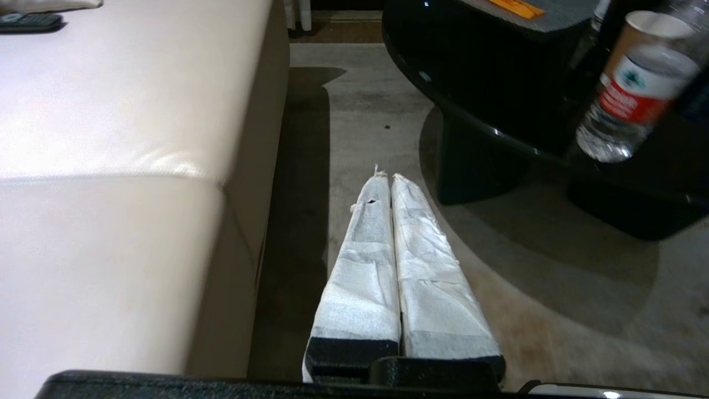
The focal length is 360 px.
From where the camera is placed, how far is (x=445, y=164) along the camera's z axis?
32.63 inches

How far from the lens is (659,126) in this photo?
50.6cm

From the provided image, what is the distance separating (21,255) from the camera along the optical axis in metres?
0.349

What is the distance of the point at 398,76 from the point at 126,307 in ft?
4.153

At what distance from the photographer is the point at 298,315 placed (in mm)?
763

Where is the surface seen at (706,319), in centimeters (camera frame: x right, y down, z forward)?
(75.5, 24.2, 76.4)

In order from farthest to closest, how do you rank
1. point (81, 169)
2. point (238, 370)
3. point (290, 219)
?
point (290, 219) > point (238, 370) > point (81, 169)

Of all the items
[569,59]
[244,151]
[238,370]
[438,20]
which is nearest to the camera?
[238,370]

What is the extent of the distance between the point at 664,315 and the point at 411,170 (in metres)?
0.665

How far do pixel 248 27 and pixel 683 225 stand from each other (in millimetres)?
1030

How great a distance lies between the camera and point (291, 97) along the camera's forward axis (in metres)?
1.283

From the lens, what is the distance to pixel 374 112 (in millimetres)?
1222

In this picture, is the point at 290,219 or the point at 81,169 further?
the point at 290,219

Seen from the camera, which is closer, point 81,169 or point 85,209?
point 85,209

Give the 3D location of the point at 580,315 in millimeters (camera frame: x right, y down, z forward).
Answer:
(489, 236, 766)

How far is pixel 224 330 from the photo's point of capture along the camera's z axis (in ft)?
1.381

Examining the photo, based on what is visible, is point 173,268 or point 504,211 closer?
point 173,268

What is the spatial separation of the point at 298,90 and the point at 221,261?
1.035 metres

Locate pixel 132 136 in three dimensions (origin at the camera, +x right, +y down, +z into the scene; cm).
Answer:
(-29.5, -9.3, 47.6)

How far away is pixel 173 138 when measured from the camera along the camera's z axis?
0.475m

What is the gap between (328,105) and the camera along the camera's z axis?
49.09 inches

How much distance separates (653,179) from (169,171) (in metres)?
0.591

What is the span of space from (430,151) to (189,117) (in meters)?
0.752
